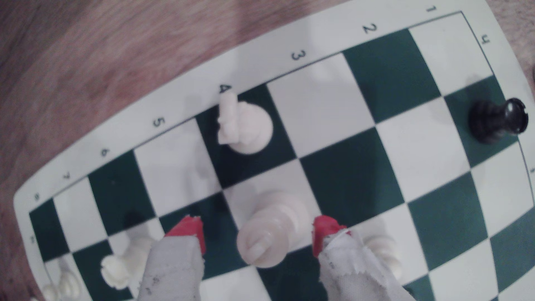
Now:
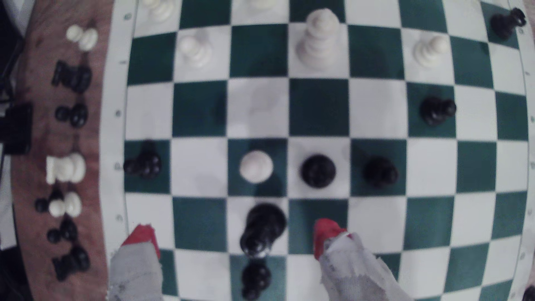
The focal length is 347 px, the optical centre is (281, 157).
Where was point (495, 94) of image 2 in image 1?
[491, 244]
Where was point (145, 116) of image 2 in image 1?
out of view
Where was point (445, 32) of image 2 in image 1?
[402, 202]
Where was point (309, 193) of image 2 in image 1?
out of view
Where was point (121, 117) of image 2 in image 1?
out of view
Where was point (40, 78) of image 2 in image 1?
out of view
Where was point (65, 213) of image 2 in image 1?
out of view
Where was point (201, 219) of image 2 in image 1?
out of view
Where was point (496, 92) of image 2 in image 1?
[493, 238]
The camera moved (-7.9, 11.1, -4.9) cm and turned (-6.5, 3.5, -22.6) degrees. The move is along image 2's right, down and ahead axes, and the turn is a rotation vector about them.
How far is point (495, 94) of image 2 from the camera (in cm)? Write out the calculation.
Match in image 1: (491, 244)
Lens distortion: too large to triangulate
Estimated depth ≈ 20.0 cm
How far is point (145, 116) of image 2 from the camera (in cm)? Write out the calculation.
Match in image 1: out of view, so can't triangulate
Estimated depth ≈ 21.4 cm
